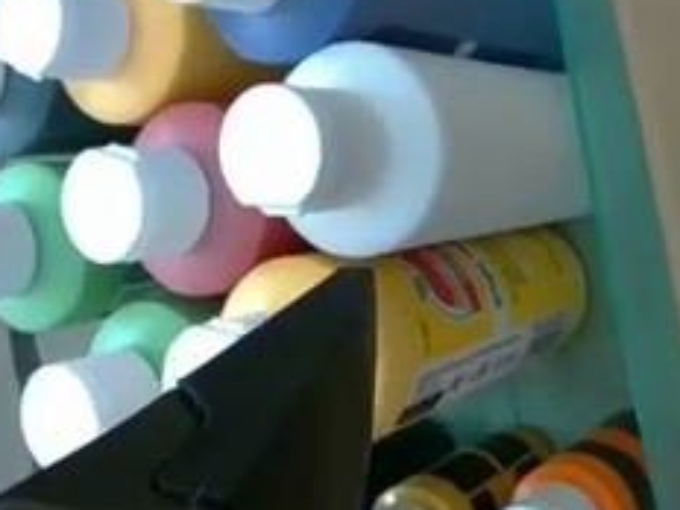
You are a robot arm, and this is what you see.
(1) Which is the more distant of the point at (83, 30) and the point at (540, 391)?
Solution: The point at (540, 391)
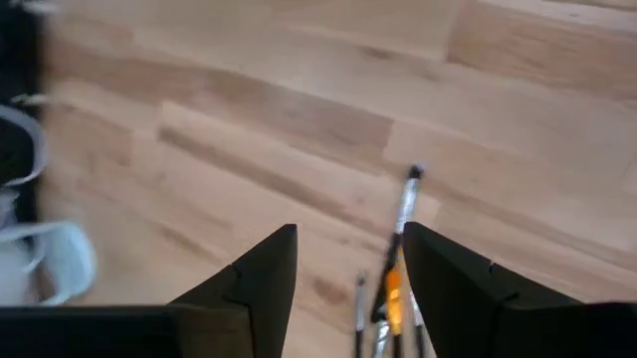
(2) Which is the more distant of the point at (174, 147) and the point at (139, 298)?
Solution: The point at (139, 298)
